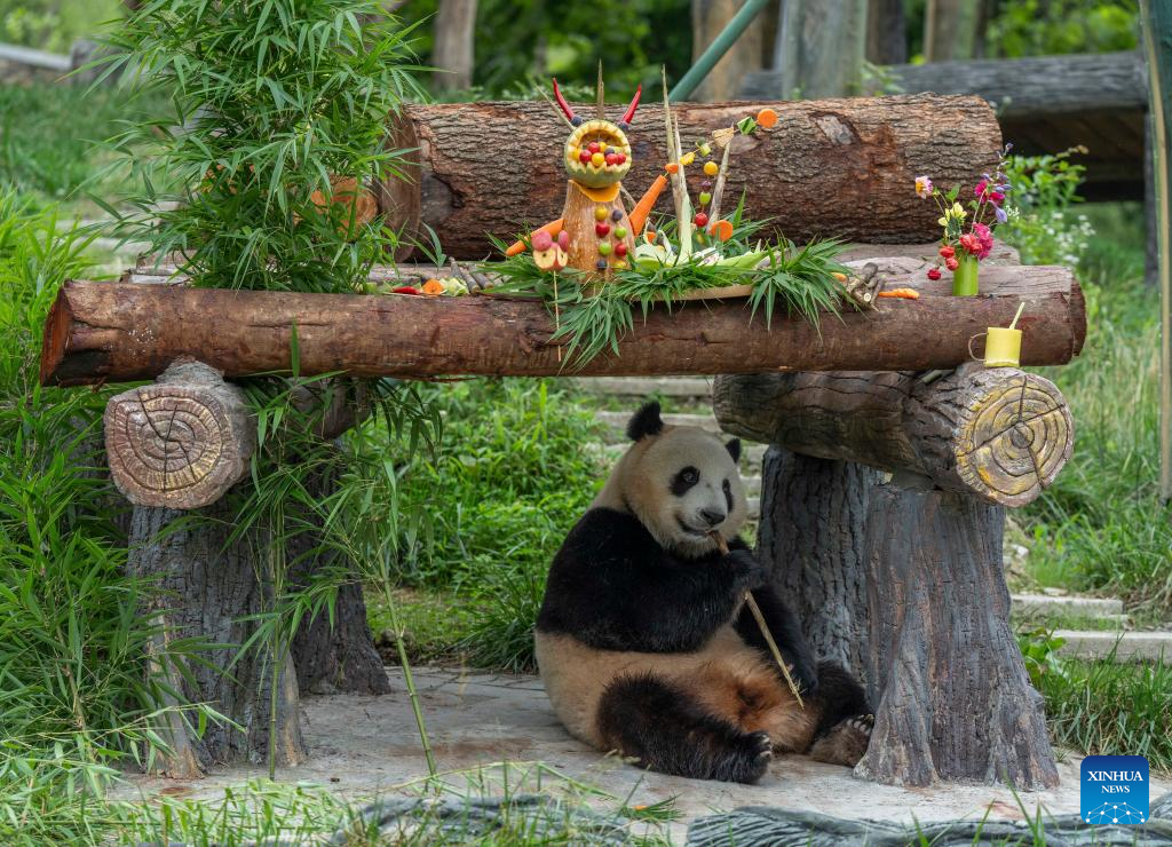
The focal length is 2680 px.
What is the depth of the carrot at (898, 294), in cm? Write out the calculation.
Opposite edges: (878, 292), (919, 295)
Actual size ≈ 12.2 cm
Size in the image = √((919 - 878)² + (295 - 292)²) = 41 px
Depth = focal length × actual size / size in the image = 2680 × 12.2 / 41 = 797.5 cm
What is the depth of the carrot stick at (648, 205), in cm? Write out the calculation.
Opposite edges: (664, 175), (632, 234)
Actual size ≈ 19.8 cm
Size in the image = √((664 - 632)² + (234 - 175)²) = 67 px
Depth = focal length × actual size / size in the image = 2680 × 19.8 / 67 = 792.0 cm
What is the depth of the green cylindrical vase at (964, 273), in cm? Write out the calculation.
Opposite edges: (966, 256), (964, 296)
Actual size ≈ 12.3 cm
Size in the image = √((966 - 964)² + (296 - 256)²) = 40 px
Depth = focal length × actual size / size in the image = 2680 × 12.3 / 40 = 824.1 cm
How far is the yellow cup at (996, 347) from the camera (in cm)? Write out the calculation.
Opposite edges: (970, 347), (1021, 347)
Actual size ≈ 14.5 cm
Size in the image = 1021 - 970 = 51 px
Depth = focal length × actual size / size in the image = 2680 × 14.5 / 51 = 762.0 cm
